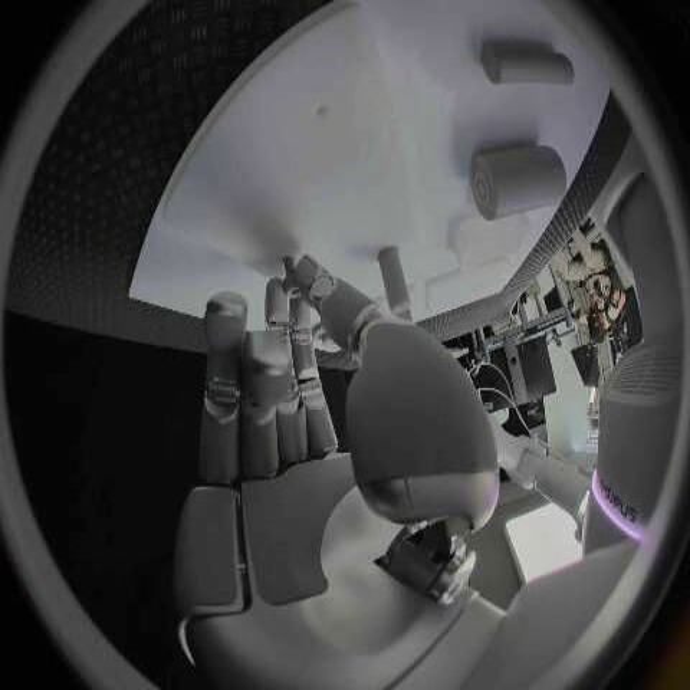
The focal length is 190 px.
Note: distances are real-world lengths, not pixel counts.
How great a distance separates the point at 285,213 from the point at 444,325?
479 mm

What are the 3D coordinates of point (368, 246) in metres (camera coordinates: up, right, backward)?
(0.059, 0.021, -0.138)

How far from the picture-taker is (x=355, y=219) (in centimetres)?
11.3

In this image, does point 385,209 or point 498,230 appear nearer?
point 385,209

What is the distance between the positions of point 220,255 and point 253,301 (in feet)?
0.214

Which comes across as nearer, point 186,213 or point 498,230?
point 186,213

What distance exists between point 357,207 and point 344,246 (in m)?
0.029

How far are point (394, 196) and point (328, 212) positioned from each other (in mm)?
42

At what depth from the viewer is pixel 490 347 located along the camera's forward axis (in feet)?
3.326

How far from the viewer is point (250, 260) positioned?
0.119 meters

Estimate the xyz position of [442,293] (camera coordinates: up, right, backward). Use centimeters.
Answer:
(5.8, 14.7, -25.4)

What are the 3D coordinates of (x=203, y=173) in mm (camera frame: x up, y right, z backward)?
(61, -61, -59)

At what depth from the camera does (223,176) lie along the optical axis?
0.213 feet

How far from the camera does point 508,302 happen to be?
1.289 feet

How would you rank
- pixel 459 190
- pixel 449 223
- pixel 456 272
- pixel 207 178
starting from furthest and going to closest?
pixel 456 272
pixel 449 223
pixel 459 190
pixel 207 178

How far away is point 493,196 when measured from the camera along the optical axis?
73 mm

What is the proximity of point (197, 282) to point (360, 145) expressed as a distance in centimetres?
14.5

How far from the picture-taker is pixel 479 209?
0.306ft

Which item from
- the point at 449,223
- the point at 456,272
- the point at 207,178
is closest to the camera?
the point at 207,178

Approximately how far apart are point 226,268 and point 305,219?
0.241ft

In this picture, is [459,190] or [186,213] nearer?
[186,213]

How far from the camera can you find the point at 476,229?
139 mm

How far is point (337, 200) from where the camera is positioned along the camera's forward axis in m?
0.098
